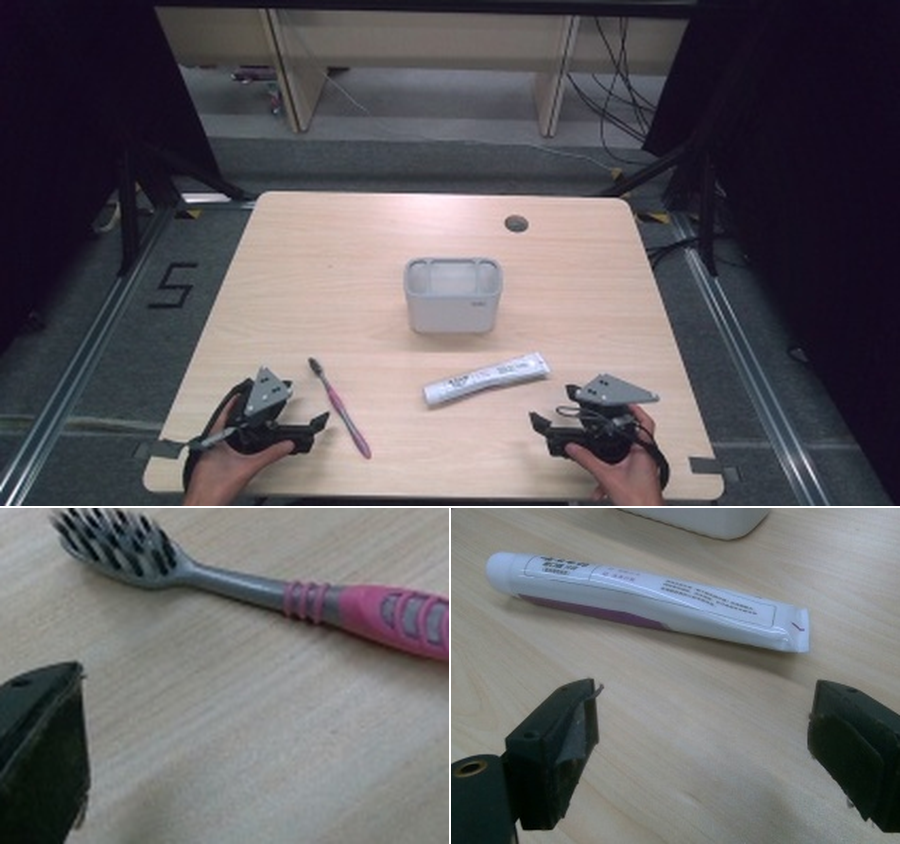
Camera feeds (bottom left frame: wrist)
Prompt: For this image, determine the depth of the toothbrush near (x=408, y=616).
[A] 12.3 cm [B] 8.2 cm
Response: [A] 12.3 cm

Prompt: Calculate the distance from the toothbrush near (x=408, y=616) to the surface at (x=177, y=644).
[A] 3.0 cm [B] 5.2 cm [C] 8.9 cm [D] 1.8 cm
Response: [B] 5.2 cm

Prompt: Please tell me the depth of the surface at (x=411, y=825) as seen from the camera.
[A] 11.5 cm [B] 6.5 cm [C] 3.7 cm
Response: [A] 11.5 cm

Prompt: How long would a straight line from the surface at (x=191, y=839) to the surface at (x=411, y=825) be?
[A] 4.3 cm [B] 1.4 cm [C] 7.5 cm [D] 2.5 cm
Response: [A] 4.3 cm

